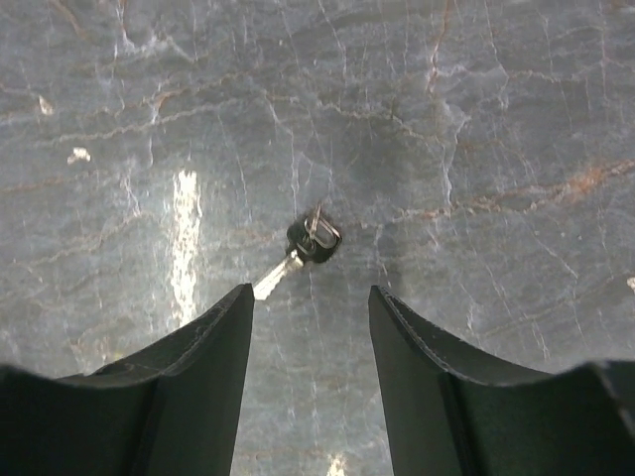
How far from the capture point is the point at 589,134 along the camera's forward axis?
0.170m

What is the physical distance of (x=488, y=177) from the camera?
175mm

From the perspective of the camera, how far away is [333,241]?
18.2 centimetres

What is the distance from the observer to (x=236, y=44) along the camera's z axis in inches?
6.56

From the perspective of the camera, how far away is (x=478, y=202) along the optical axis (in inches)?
6.96

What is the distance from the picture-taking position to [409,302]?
18.7cm

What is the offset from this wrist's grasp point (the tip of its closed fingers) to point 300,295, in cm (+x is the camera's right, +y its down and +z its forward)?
(-0.6, 0.6, 3.9)

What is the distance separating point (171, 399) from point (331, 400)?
148 millimetres

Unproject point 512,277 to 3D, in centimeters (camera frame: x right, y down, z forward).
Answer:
(9.3, 1.8, 18.3)

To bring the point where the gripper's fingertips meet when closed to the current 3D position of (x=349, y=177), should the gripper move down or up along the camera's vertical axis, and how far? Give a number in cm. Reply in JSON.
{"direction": "up", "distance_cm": 4.9}

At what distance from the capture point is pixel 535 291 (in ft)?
0.604

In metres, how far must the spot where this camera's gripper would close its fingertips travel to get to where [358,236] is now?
0.045

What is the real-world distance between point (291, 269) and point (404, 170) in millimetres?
70

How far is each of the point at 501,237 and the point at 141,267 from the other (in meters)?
0.172

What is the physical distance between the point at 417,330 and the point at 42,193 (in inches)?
7.15

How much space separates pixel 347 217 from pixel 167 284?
93 millimetres

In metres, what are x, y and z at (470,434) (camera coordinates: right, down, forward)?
(0.023, 0.029, 0.056)

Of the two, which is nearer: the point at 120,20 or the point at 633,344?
the point at 120,20

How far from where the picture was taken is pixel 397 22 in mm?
163

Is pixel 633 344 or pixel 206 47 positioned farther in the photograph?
pixel 633 344

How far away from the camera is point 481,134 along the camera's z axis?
171 millimetres

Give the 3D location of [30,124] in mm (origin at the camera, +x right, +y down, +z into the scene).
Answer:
(-131, -52, 175)

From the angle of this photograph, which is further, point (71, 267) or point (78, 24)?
point (71, 267)

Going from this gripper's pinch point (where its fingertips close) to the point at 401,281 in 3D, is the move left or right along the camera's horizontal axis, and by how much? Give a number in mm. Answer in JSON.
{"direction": "right", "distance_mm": 43}

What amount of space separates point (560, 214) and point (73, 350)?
247 mm
